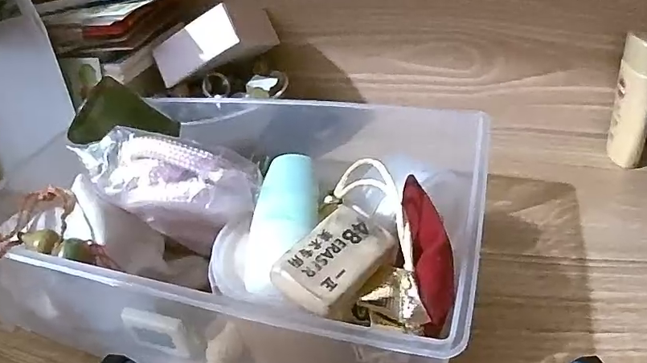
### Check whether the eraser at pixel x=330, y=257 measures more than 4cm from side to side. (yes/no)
no

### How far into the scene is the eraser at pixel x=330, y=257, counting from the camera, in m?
0.160

